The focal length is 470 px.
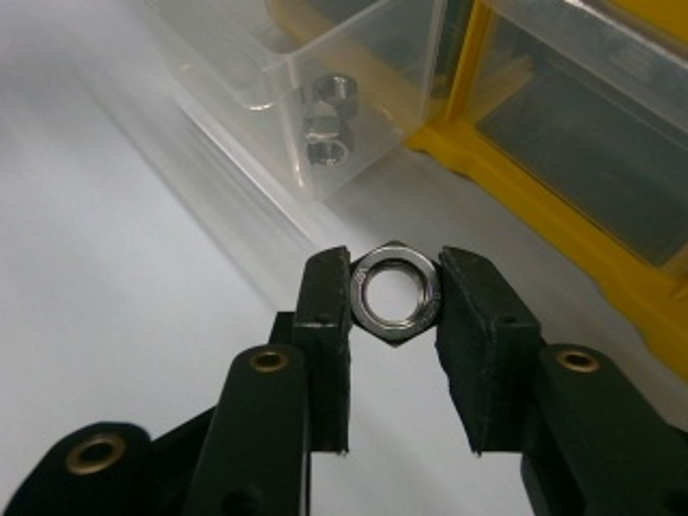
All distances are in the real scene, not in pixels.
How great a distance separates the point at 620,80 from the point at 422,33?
0.215 feet

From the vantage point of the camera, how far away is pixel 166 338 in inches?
7.75

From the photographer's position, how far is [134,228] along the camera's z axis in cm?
22.2

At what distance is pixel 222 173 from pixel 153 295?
70 mm

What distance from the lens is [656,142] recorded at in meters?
0.15

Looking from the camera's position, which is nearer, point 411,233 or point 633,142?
point 633,142

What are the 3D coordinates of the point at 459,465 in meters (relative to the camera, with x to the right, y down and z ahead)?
(0.043, 0.078, 0.173)

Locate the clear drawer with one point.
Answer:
(330, 74)

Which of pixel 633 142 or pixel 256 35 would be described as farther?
pixel 256 35

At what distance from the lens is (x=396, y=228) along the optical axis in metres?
0.22

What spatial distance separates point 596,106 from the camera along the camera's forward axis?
16.3 cm

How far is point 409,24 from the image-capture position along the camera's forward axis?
0.15 meters

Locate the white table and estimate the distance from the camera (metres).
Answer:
[37, 280], 0.209 metres

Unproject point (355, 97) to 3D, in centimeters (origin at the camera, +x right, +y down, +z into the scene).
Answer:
(0.4, -5.5, 16.0)

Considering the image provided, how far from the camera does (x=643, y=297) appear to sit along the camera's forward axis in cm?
17.8

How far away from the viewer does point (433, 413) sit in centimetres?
18.2

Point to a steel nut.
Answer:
[394, 293]

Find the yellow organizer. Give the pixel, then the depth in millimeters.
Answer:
[652, 291], 178 millimeters

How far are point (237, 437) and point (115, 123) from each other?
24.7 centimetres

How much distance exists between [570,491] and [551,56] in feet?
0.50

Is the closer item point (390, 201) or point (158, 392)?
point (158, 392)
